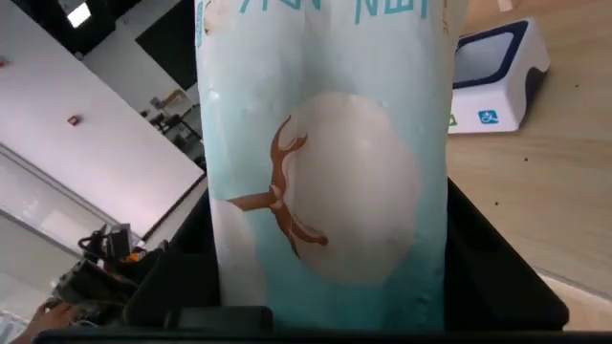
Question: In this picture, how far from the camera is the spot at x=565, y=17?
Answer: 40.8 centimetres

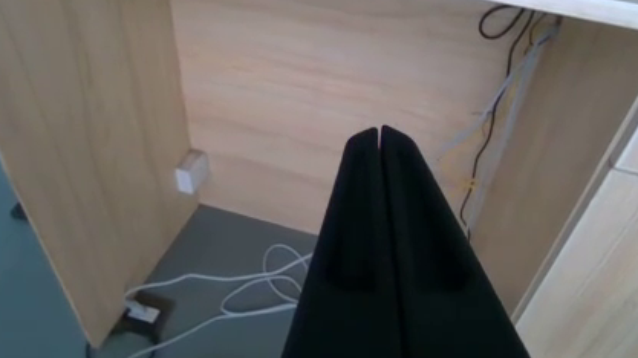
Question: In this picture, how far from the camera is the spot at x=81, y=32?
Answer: 75.4 centimetres

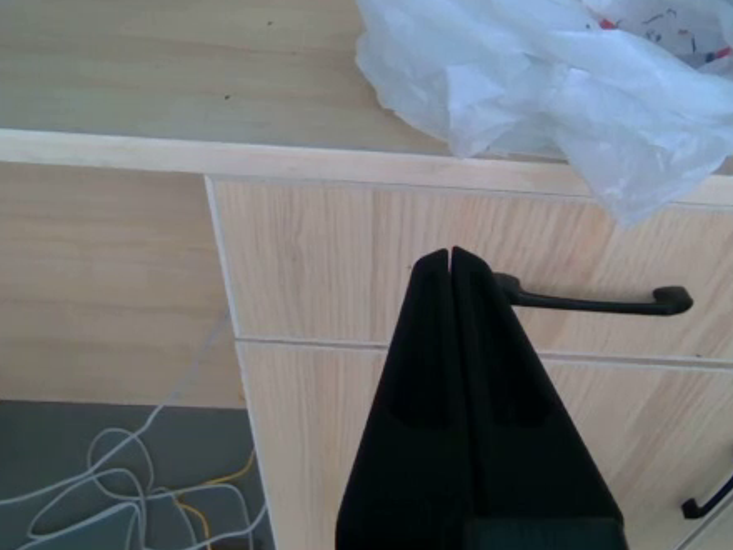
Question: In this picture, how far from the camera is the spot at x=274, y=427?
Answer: 42.1 centimetres

